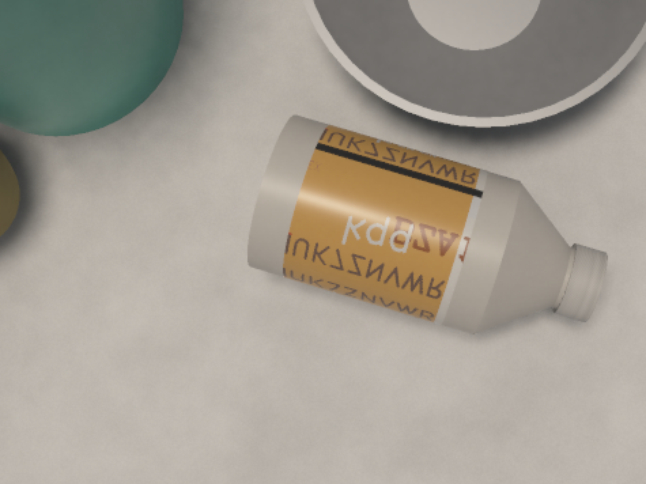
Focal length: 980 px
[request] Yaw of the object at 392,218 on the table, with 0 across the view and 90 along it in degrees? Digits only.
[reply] 17
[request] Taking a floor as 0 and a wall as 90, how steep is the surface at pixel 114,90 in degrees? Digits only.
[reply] 88
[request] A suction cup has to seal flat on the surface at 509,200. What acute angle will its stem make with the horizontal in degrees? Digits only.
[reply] 53
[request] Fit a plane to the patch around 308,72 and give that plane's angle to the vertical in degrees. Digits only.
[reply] 90
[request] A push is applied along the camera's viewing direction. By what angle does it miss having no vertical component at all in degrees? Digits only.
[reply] 82
